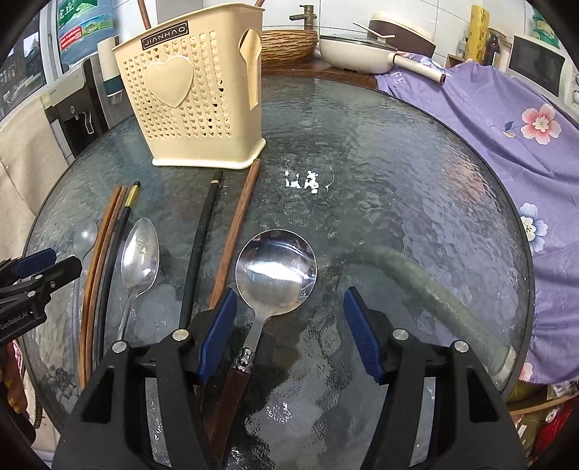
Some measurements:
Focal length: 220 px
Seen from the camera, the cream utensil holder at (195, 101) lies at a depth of 6.2 inches.
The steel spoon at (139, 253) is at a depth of 4.9 inches.
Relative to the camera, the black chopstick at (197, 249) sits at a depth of 5.8 inches.
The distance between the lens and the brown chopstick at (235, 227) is 6.2 inches.
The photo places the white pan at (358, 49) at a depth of 19.4 inches.
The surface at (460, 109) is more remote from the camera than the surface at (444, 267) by 11.7 inches.
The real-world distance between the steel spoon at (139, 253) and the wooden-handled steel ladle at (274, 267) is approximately 3.7 inches.
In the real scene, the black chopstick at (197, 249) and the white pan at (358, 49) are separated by 28.9 inches, point to point.
